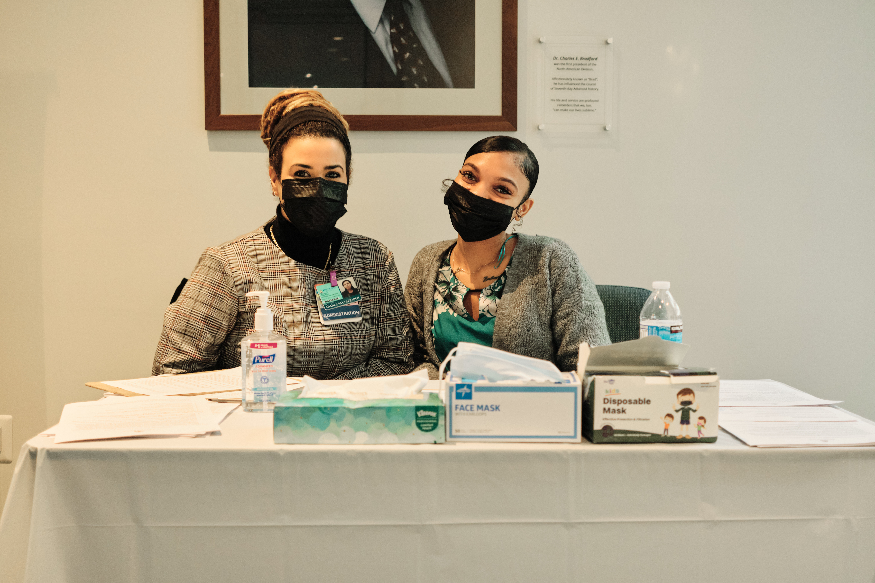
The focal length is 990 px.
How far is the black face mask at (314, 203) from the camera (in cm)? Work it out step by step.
Edge pixels: (281, 207), (345, 207)
Real span ≈ 13.0 cm
Span in the image = 345 − 281 = 64 px
Depth = focal length × real span / span in the image = 990 × 13.0 / 64 = 201.1 cm
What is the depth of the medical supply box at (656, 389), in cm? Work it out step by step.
Edge pixels: (582, 389), (718, 389)
Real span ≈ 19.5 cm
Span in the image = 718 − 582 = 136 px
Depth = focal length × real span / span in the image = 990 × 19.5 / 136 = 141.9 cm
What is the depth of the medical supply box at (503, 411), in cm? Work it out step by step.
Edge pixels: (445, 405), (581, 405)
Real span ≈ 19.4 cm
Span in the image = 581 − 445 = 136 px
Depth = focal length × real span / span in the image = 990 × 19.4 / 136 = 141.2 cm
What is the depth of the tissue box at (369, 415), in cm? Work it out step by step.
Edge pixels: (273, 415), (445, 418)
Real span ≈ 24.5 cm
Span in the image = √((445 − 273)² + (418 − 415)²) = 172 px
Depth = focal length × real span / span in the image = 990 × 24.5 / 172 = 141.0 cm
